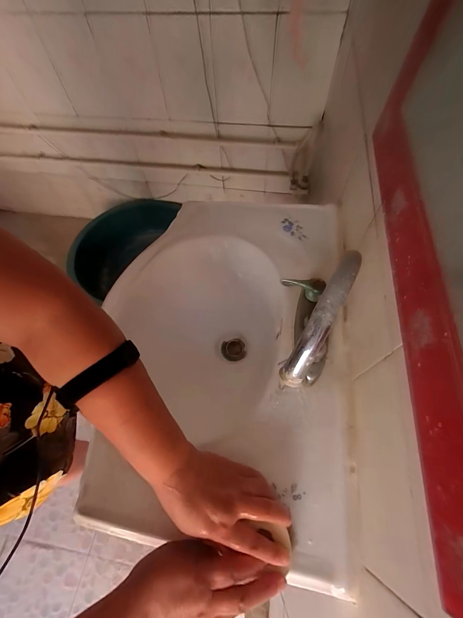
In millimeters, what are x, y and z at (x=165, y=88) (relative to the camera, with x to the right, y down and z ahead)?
(-328, -1095, 1350)

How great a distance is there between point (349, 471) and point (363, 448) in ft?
0.107

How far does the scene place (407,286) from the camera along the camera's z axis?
23.7cm

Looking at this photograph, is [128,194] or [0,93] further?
[128,194]

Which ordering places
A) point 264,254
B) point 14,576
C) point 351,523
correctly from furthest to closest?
1. point 14,576
2. point 264,254
3. point 351,523

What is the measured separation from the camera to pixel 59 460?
62.5 cm

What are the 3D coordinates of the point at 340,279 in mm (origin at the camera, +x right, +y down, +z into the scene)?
(82, -22, 204)

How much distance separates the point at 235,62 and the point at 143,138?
0.454 m

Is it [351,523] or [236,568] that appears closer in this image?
[236,568]

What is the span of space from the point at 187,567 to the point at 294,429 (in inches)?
7.42

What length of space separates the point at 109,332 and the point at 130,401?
75 mm

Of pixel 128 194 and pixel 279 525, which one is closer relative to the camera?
pixel 279 525

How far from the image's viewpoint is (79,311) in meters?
0.266

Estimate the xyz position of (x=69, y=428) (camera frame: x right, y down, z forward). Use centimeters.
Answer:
(-41.0, 30.2, 68.9)

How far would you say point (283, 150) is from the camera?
1068mm

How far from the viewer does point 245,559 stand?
0.916 feet

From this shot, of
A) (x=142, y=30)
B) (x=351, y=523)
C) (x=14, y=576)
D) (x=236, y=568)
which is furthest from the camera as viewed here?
(x=142, y=30)

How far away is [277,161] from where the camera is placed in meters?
1.132

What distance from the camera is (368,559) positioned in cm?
27.9

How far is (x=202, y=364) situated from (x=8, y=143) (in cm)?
145.0

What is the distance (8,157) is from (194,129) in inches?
36.28

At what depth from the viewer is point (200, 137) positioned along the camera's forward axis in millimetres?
1111

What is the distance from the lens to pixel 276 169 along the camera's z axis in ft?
3.872
